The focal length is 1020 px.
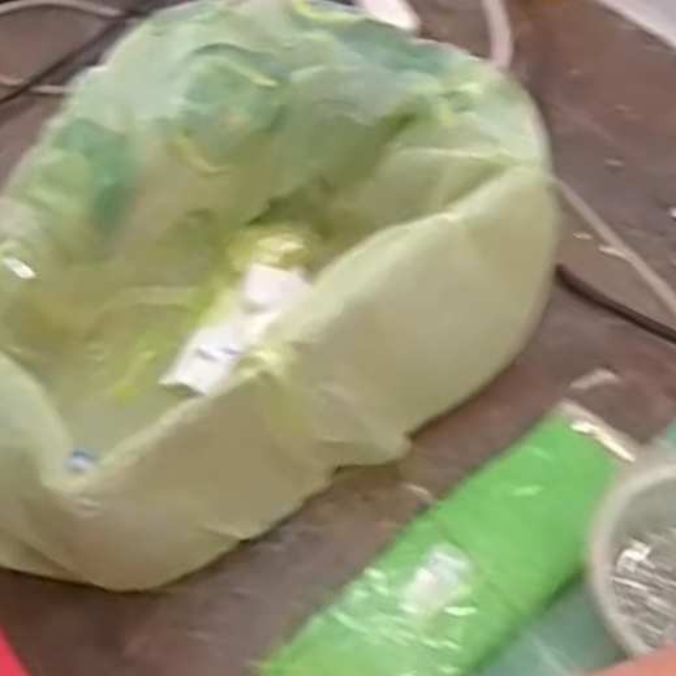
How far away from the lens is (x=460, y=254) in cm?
45.0

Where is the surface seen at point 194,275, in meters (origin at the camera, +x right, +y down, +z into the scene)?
(-0.076, -0.034, 0.538)

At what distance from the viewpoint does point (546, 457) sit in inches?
19.13

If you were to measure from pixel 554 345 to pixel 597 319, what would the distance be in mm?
29

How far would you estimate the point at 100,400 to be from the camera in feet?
1.590

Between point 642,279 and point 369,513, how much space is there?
19.7 centimetres

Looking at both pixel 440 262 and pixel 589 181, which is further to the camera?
pixel 589 181

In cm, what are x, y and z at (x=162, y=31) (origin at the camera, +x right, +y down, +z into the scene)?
(-8.7, -15.2, 49.0)

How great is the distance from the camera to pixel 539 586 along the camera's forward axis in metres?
0.455

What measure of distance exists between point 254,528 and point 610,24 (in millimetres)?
420

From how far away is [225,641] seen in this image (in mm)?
467

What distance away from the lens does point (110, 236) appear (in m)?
0.473

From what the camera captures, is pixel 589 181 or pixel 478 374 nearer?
pixel 478 374

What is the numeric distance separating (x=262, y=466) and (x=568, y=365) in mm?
176

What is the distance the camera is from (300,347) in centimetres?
42.4

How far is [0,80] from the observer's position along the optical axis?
0.650 meters

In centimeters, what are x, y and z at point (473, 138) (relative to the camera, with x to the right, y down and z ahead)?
(6.1, -9.1, 45.7)

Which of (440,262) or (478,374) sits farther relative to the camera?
(478,374)

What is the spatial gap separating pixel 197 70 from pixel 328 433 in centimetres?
17.9

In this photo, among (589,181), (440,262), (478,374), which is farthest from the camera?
(589,181)

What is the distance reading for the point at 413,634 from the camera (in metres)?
0.447

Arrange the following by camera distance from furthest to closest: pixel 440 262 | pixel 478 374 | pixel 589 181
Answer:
pixel 589 181 → pixel 478 374 → pixel 440 262

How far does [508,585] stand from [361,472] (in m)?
0.088
